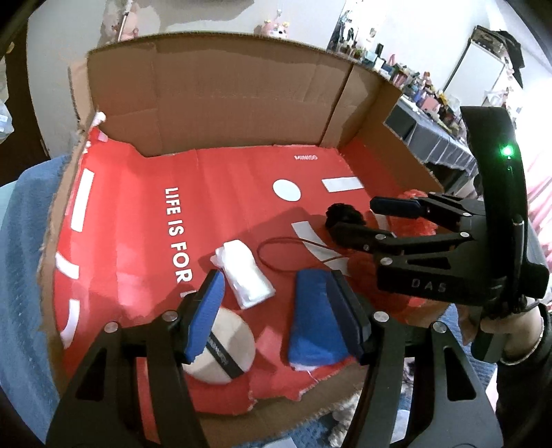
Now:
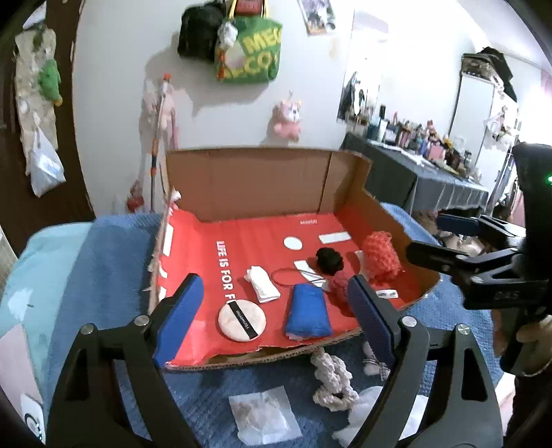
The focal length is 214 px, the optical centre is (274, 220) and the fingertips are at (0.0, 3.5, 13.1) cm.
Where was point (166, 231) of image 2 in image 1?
[80, 180]
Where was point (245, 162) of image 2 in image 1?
[218, 56]
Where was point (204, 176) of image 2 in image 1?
[146, 81]
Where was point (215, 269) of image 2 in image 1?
[162, 241]
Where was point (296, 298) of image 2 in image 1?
[301, 298]
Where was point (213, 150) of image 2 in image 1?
[165, 38]
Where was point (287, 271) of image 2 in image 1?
[282, 241]
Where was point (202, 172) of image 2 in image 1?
[143, 74]
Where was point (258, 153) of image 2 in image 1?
[242, 46]
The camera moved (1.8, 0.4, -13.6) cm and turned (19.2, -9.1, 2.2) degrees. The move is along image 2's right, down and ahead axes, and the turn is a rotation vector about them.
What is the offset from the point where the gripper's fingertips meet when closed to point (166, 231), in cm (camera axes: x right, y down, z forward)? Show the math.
Same point in image 1: (80, 180)
Lens distortion: too large to triangulate
Depth: about 27.9 cm
Right of the camera: about -15.4 cm
Down from the camera: about 1.6 cm
From the fingertips = (right, down, depth) - fingertips = (-15.4, 1.6, 27.9) - (0.0, 3.5, 13.1) = (-15.4, -1.9, 14.8) cm
Is that point where the fingertips would close? no
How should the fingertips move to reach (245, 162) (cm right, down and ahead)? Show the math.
Same point in image 1: (218, 56)
Lens distortion: too large to triangulate
Depth: about 33.0 cm
Right of the camera: about -4.6 cm
Down from the camera: about -9.2 cm
From the fingertips = (right, down, depth) - fingertips = (-4.6, -9.2, 33.0) - (0.0, 3.5, 13.1) = (-4.6, -12.7, 19.9) cm
Is that point where the fingertips would close? no
